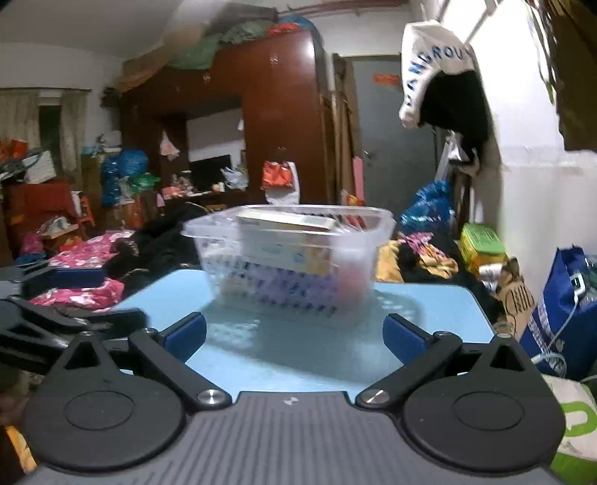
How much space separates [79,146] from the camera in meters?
2.71

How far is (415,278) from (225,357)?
932mm

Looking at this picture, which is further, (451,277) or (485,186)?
(485,186)

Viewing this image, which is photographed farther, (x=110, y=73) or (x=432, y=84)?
(x=110, y=73)

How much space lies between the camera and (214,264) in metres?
0.39

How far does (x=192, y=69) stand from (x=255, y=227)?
3.10 metres

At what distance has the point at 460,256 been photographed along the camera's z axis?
109.1 cm

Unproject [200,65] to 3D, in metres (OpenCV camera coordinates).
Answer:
(-1.023, -1.976, 2.393)

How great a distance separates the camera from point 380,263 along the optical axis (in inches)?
45.68

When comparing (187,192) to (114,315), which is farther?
(187,192)

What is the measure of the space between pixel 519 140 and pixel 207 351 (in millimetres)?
1196

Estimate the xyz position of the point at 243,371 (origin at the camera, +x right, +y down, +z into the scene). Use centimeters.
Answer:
(-5.6, 13.0, 27.3)

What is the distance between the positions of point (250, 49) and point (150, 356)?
118.23 inches

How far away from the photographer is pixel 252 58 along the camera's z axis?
2276 mm

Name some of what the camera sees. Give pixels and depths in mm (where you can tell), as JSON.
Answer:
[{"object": "box", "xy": [287, 220], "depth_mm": 315}, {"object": "blue bag", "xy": [560, 309]}]

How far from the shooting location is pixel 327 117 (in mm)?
2451

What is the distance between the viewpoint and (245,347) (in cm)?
31.5

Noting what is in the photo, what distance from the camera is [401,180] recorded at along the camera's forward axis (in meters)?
2.57
